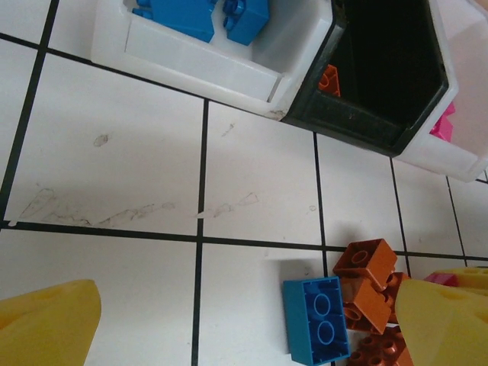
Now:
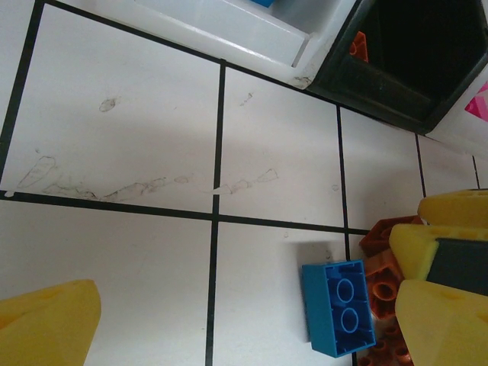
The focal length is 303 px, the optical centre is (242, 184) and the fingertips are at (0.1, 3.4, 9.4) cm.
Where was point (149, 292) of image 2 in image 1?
[138, 309]
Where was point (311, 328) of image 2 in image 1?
[290, 340]
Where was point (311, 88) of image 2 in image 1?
[286, 120]
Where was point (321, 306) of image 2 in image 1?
[299, 319]
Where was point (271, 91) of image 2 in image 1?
[250, 122]
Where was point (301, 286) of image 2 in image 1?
[282, 301]
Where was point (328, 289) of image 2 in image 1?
[305, 303]
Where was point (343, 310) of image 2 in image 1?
[320, 323]
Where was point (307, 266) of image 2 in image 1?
[288, 282]
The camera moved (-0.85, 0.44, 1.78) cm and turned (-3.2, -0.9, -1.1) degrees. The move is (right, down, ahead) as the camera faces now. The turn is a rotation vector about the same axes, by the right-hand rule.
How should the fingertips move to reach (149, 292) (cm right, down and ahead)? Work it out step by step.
Same point in image 1: (138, 309)
Lens distortion: small
Without the rotation = (138, 309) rotated by (3.2, 0.9, 1.1) degrees = (143, 287)
Shift in x = 143 - 149 = -6 px, too small to triangulate
Estimated depth ≈ 14.3 cm
Right of the camera = (x - centre x) × depth / focal length = (149 - 242) × 14.3 / 303 = -4.4 cm
Down from the camera = (y - centre y) × depth / focal length = (292 - 184) × 14.3 / 303 = 5.1 cm
Offset = (right, down, depth) - fingertips = (-4.4, 5.1, 14.3) - (0.1, 3.4, 9.4) = (-4.5, 1.7, 4.9) cm
If I closed now, would that point be between the fingertips? no
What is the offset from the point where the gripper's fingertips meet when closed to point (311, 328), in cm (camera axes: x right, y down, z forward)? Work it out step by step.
Same point in image 1: (290, 340)
Lens distortion: small
Without the rotation = (290, 340) rotated by (3.2, 0.9, 1.1) degrees = (291, 320)
Shift in x = 291 - 311 = -20 px
Pixels from centre = 291 - 242 = 49 px
Depth = (focal length × move right - pixels from centre × move ahead) / shift = (303 × (-0.85) - 49 × 1.78) / (-20) = (-257.55 - 87.22) / (-20) = -344.77 / (-20) = 17.2 cm
Right of the camera = (x - centre x) × depth / focal length = (311 - 242) × 17.2 / 303 = 3.9 cm
Down from the camera = (y - centre y) × depth / focal length = (328 - 184) × 17.2 / 303 = 8.2 cm
Offset = (right, down, depth) - fingertips = (3.9, 8.2, 17.2) - (0.1, 3.4, 9.4) = (3.8, 4.8, 7.8) cm
If I closed now, would that point be between the fingertips? no
